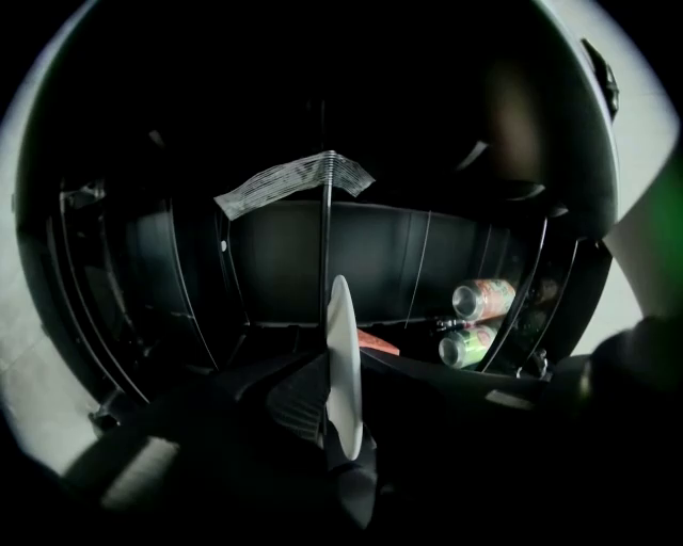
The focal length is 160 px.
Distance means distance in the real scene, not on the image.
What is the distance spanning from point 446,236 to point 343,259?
0.233 metres

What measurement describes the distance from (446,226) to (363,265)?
0.660 ft

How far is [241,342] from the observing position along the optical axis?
300 millimetres

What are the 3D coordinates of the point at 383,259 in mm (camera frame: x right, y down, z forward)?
(81, -20, 319)

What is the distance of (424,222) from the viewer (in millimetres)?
302

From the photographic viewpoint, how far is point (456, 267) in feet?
1.116

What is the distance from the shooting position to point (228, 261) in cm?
27.9

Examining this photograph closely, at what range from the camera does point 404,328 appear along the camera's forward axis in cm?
36.2

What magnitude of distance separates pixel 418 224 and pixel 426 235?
2.9 cm

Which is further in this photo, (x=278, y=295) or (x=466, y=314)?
(x=278, y=295)

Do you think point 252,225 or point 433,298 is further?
point 433,298

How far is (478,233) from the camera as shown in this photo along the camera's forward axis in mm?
319

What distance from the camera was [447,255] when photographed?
0.329m

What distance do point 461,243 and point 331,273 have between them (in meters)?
0.305

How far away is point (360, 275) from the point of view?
32.7cm

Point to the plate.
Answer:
(343,358)

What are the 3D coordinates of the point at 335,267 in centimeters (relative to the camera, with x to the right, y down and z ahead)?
(-1.5, -0.5, 31.7)

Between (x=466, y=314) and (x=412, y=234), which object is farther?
(x=412, y=234)
